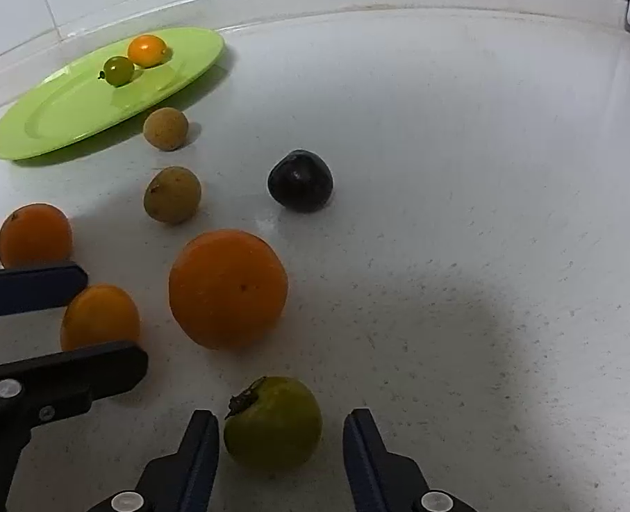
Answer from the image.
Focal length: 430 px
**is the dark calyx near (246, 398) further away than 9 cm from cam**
yes

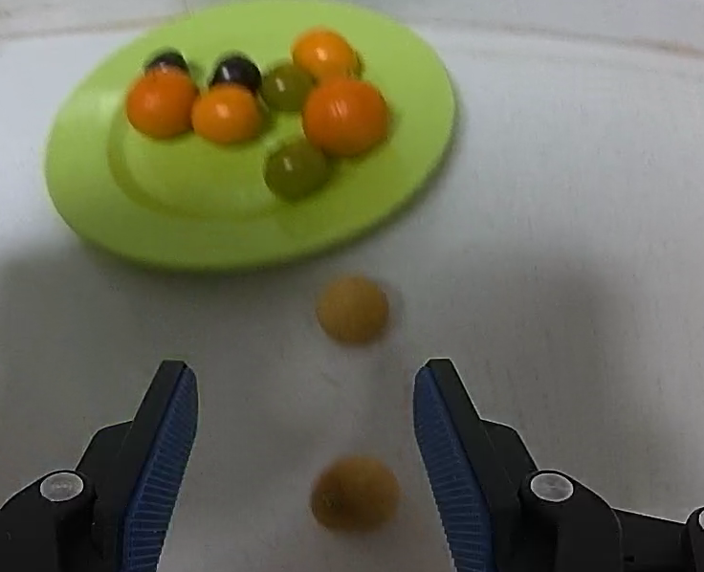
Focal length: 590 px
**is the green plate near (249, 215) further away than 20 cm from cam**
yes

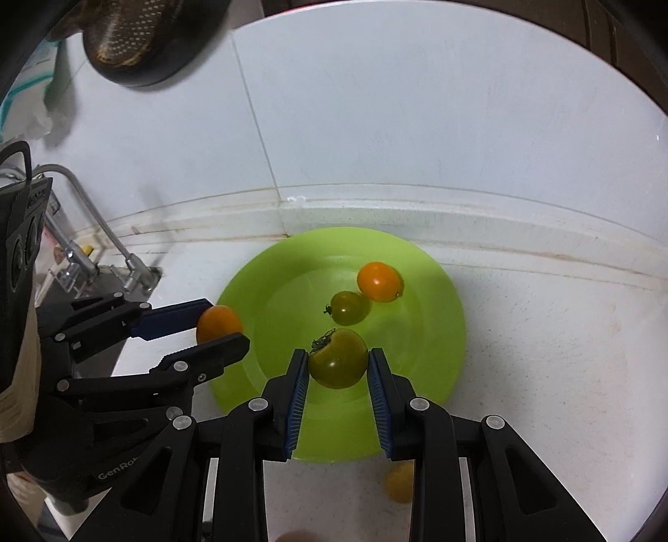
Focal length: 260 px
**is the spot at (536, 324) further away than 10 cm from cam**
yes

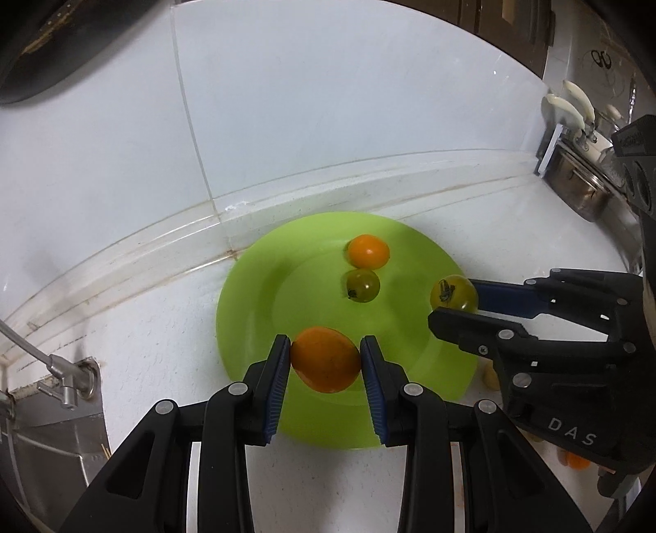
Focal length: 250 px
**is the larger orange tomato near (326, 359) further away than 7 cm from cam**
yes

